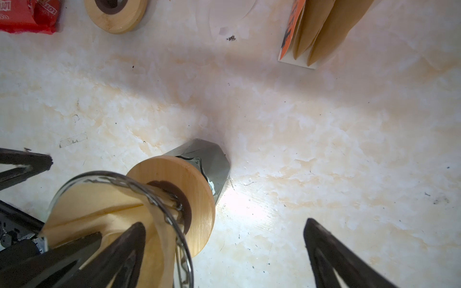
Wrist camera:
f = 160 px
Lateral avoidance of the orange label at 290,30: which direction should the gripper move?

Left.

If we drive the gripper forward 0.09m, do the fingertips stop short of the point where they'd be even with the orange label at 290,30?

Yes.

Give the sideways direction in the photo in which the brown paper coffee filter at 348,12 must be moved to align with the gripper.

Left.

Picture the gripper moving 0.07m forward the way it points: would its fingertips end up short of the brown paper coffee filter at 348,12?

Yes.

